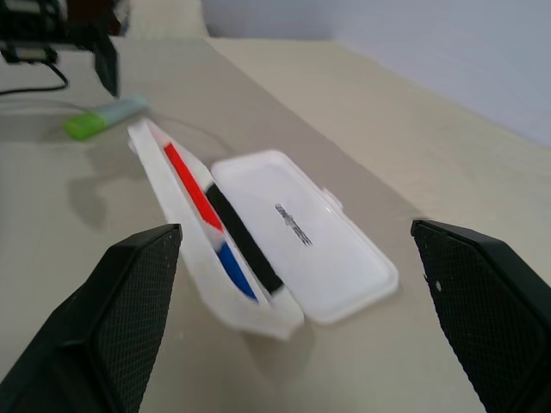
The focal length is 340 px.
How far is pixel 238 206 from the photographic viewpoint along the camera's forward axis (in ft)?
0.962

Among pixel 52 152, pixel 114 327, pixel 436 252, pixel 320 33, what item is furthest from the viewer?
pixel 320 33

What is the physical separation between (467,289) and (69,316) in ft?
0.265

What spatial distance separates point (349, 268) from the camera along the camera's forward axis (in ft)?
0.860

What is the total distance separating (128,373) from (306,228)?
0.757ft

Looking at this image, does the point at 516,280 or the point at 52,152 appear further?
the point at 52,152

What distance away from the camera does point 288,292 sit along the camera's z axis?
23.3 centimetres

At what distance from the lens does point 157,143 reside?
26.0 cm

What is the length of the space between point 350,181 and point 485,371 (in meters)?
0.304

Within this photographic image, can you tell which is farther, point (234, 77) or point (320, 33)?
point (320, 33)

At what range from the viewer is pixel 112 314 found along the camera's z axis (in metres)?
0.060

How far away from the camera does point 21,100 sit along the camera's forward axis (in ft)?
1.211

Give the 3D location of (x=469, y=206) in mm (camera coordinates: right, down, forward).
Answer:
(219, 2, 371)

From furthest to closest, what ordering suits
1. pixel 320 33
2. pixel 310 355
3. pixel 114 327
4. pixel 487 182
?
pixel 320 33, pixel 487 182, pixel 310 355, pixel 114 327

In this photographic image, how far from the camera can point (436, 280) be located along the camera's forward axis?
0.290 ft

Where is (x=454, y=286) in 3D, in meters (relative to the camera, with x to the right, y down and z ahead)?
(0.043, 0.020, 0.079)

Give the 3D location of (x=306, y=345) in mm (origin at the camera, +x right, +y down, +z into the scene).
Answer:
(22, 88, 210)

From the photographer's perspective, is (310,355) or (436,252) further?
(310,355)

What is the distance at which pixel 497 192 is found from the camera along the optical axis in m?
0.406

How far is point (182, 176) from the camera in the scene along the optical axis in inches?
9.59

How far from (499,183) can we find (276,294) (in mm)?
356

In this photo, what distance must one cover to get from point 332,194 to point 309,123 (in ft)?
0.518

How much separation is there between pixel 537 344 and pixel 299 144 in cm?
36.2
